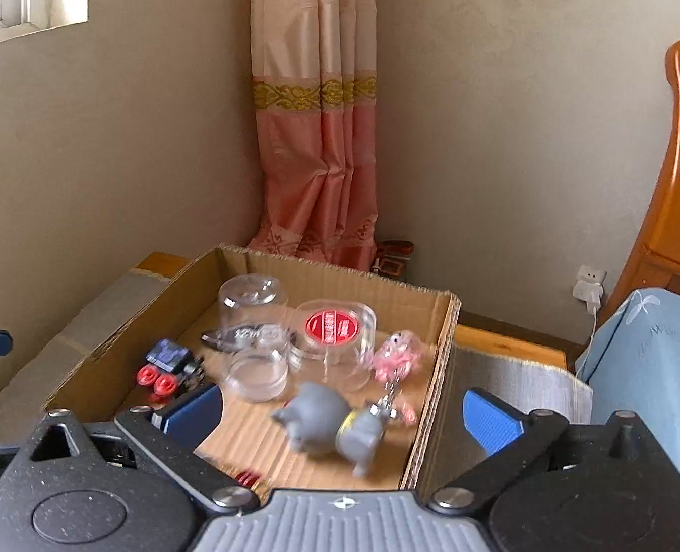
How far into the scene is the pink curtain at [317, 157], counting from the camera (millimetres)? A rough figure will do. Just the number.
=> 712
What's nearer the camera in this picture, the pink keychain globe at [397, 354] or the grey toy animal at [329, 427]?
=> grey toy animal
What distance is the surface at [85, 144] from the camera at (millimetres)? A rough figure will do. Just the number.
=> 407
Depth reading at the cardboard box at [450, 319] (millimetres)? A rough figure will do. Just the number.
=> 315
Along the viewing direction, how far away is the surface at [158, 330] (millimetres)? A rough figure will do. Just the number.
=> 332
